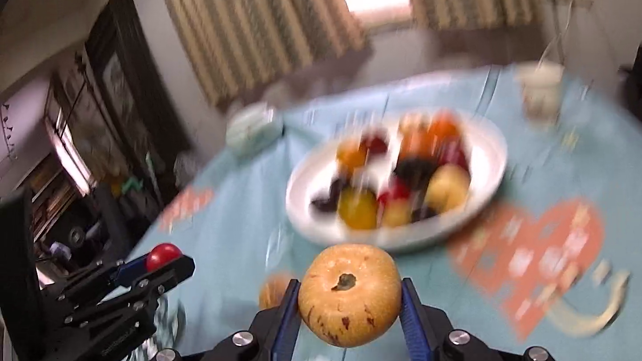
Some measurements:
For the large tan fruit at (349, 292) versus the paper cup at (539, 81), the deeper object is the paper cup.
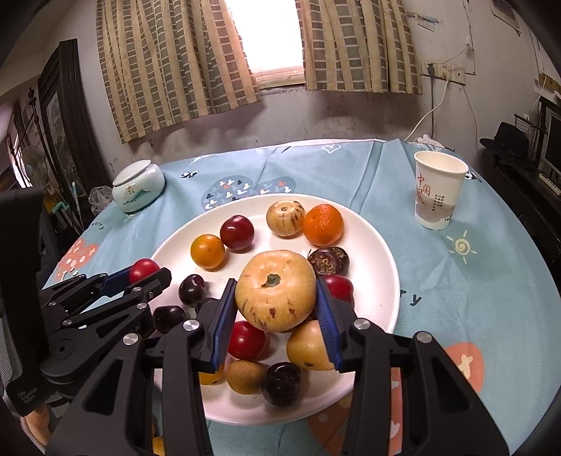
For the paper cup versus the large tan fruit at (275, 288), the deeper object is the paper cup.
